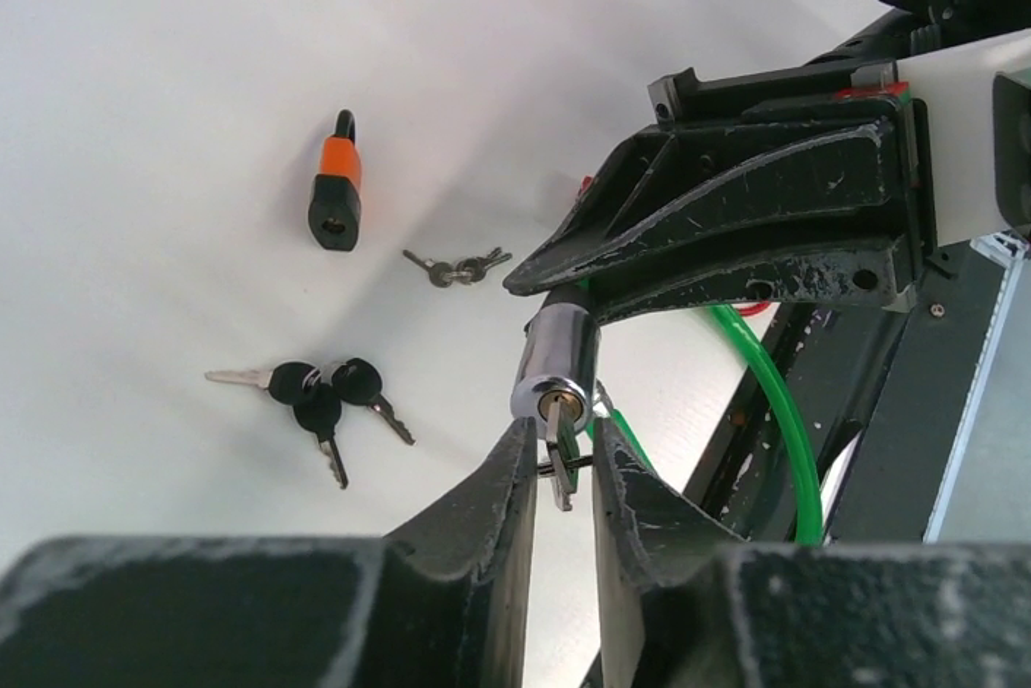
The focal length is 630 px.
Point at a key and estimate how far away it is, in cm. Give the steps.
Position in the image: (292, 380)
Edges: (228, 383), (320, 383)
Size in pixels = 320 - 228 = 92 px
Real size: about 4.6 cm
Distance from the camera = focal length * real size / size in pixels = 630 * 4.6 / 92 = 31.5 cm
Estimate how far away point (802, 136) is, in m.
0.18
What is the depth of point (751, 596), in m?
0.04
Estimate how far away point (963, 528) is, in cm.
38.7
